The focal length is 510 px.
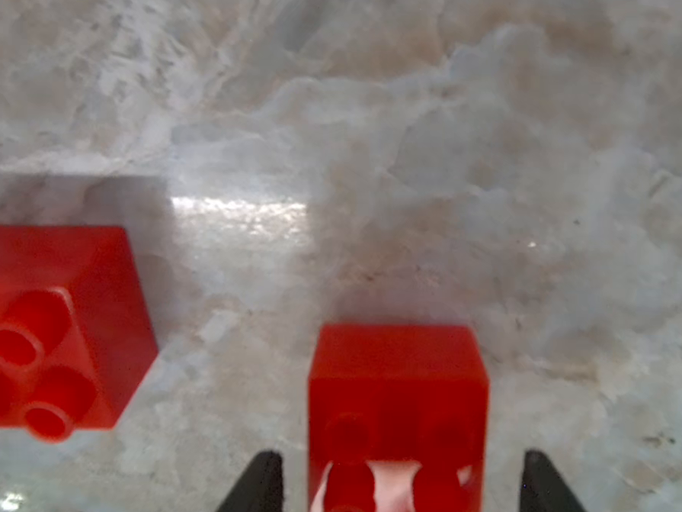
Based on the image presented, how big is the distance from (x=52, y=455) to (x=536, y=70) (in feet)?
0.478

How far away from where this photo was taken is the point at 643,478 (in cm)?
12.6

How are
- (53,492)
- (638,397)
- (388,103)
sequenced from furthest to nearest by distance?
(53,492) → (638,397) → (388,103)

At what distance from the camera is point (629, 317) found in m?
0.103

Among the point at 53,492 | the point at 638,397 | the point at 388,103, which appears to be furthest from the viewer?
the point at 53,492

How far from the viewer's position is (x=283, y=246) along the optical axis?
0.349 ft

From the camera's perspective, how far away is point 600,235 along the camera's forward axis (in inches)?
3.72

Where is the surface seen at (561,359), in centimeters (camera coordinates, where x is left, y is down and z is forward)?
(-4.9, 2.1, 11.1)

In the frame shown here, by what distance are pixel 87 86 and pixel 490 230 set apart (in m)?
0.077

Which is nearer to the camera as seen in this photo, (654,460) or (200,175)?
(200,175)

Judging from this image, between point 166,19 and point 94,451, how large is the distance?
10.5 centimetres

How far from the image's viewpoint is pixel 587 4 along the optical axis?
0.244 feet

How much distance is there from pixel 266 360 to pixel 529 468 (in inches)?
2.37

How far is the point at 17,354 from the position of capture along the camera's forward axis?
0.323 ft

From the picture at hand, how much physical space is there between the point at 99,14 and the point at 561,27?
77mm

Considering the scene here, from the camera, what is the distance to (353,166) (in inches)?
3.75

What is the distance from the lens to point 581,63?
7.9 cm

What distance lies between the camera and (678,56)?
0.248ft

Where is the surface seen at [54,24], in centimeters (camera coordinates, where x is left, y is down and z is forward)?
(4.8, -3.7, 9.0)

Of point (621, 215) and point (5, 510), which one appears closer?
point (621, 215)

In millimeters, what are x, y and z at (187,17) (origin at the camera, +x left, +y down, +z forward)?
(25, -37, 86)

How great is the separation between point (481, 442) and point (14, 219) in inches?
3.89

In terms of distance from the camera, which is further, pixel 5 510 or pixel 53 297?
pixel 5 510
